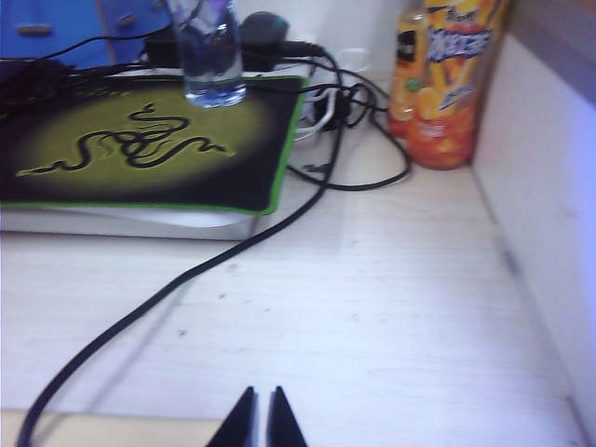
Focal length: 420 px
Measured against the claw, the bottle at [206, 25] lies left.
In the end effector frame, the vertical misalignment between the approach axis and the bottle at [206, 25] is 3.4 centimeters up.
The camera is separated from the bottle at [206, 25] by 36.7 centimeters.
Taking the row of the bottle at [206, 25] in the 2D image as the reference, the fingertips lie below it.
